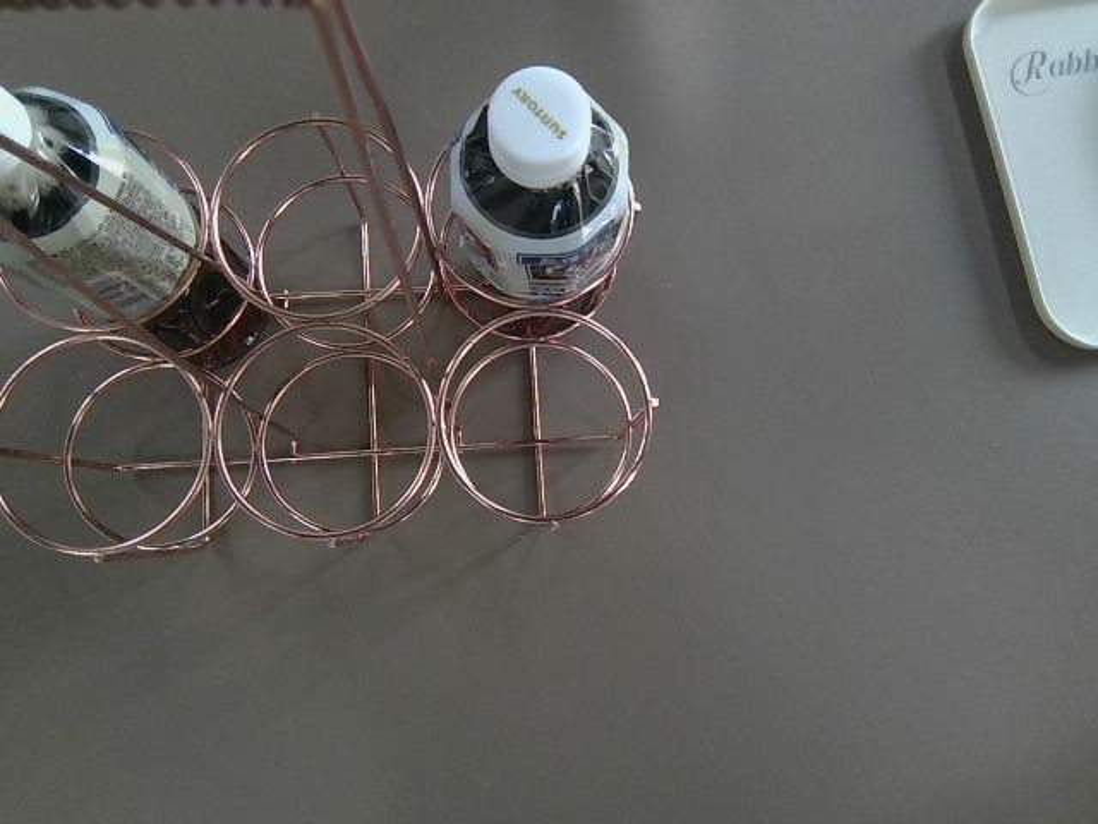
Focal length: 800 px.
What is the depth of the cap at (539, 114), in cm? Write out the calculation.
True size ≈ 3.4 cm
Endpoints: (539, 66), (539, 187)
Size in the image = 187 − 66 = 121 px
Depth = focal length × true size ÷ size in the image = 800 × 3.4 ÷ 121 = 22.5 cm
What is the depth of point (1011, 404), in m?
0.446
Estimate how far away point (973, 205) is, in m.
0.461
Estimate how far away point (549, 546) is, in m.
0.423
